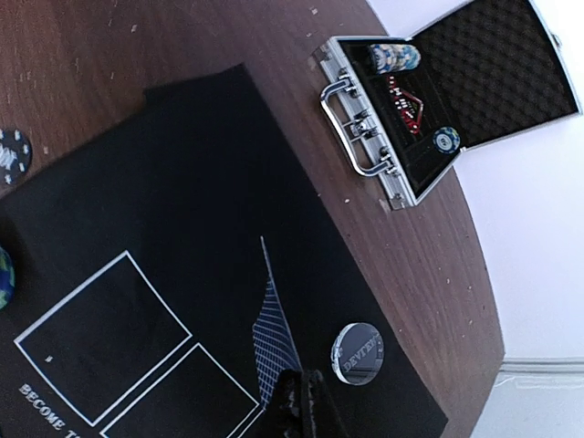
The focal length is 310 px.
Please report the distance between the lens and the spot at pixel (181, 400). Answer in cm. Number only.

17.3

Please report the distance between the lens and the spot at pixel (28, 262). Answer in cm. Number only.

13.3

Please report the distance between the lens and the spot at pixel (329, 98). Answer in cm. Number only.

31.7

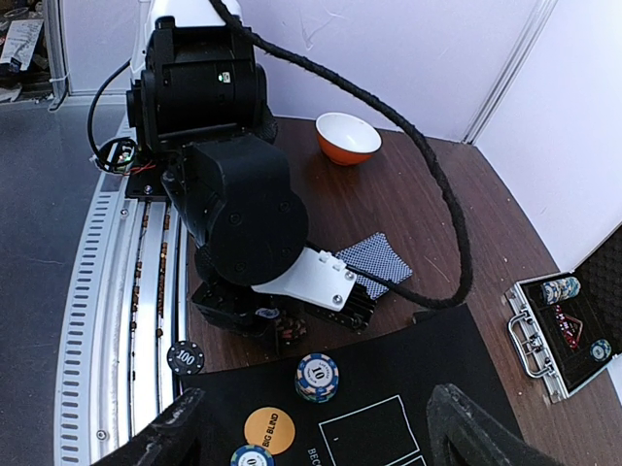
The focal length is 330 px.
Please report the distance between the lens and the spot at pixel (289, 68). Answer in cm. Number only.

61.6

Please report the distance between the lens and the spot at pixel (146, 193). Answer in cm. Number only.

40.6

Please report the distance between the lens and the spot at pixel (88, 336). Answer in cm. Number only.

27.8

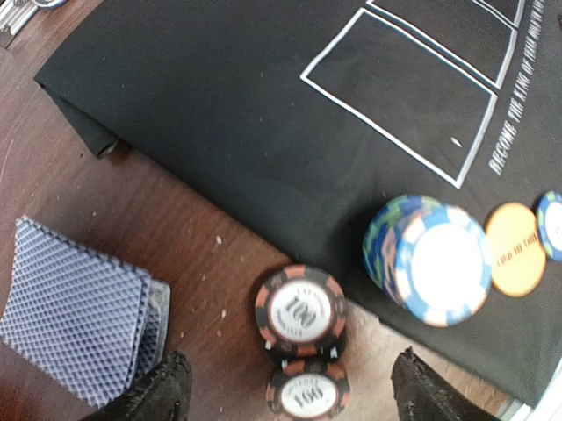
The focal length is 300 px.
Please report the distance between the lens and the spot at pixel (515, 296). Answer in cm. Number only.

12.3

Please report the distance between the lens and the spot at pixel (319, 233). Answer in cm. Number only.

12.9

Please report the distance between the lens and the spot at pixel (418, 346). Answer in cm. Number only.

12.8

